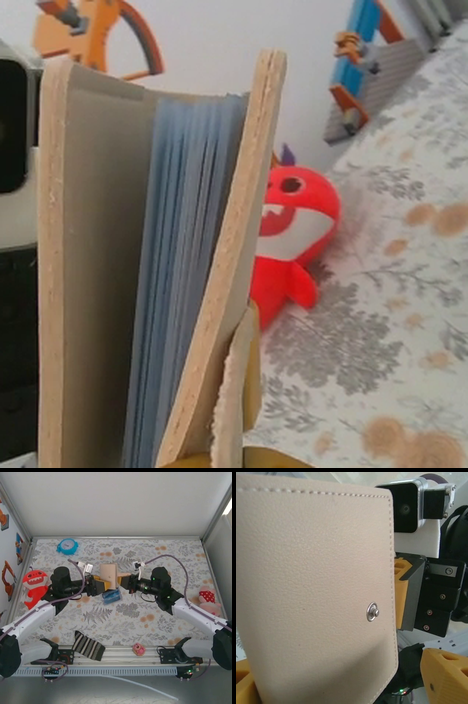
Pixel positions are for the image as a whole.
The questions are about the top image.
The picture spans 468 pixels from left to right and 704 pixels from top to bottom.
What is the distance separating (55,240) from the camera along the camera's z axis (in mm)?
89

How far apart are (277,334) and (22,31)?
41.9 centimetres

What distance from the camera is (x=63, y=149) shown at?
0.086 metres

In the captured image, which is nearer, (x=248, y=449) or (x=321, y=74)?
(x=248, y=449)

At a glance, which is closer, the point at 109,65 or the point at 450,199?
the point at 450,199

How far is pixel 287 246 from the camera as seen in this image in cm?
55.4

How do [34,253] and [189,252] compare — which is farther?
[34,253]

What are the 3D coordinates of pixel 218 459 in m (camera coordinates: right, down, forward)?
(-0.002, 0.030, 0.075)

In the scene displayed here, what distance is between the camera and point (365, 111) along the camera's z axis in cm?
81.6

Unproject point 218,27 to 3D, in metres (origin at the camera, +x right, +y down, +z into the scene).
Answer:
(-0.019, -0.247, 0.711)

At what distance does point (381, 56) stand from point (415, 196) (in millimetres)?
322

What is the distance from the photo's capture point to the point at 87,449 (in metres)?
0.102

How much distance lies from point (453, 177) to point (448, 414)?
0.803 feet

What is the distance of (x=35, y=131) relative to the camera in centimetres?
17.2

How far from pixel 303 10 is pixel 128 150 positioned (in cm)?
71.0

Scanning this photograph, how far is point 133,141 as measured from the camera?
0.329ft

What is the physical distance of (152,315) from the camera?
0.098m

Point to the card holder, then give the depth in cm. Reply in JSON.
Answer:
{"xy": [198, 242], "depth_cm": 9.2}
